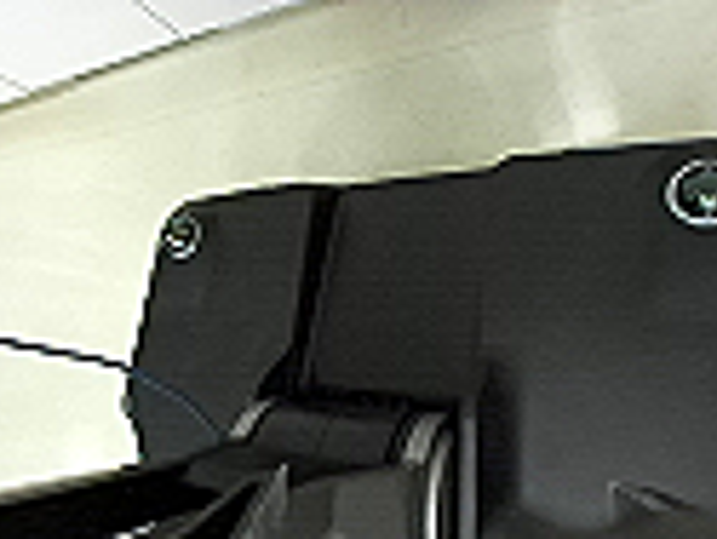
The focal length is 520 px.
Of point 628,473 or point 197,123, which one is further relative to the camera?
point 197,123

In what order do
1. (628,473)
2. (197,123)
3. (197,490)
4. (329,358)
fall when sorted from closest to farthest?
(197,490) → (628,473) → (329,358) → (197,123)

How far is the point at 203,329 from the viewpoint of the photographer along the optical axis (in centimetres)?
59.0

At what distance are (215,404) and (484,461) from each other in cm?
28.9

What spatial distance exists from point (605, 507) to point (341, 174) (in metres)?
0.641

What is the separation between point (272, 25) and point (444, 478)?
0.918m

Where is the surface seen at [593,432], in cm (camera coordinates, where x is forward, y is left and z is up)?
(38.8, -17.9, -12.5)

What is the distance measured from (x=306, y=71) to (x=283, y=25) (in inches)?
4.84

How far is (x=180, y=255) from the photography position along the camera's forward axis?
63.2 cm

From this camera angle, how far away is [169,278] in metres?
0.638

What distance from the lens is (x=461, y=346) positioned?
1.535 feet

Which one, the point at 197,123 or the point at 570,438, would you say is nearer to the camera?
the point at 570,438

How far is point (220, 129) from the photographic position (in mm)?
1017

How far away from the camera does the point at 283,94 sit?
95.8 centimetres

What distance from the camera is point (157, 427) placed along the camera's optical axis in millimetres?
583

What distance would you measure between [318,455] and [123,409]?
0.342m

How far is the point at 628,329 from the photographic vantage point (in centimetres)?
39.6

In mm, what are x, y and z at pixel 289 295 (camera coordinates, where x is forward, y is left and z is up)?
(546, 71, -27)

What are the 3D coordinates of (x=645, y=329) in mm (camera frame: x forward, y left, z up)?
(391, -221, -47)

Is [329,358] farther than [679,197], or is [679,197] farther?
[329,358]

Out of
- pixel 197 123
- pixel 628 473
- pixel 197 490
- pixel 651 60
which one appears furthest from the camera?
pixel 197 123

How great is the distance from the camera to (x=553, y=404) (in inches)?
15.81

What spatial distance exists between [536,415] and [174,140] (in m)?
0.923
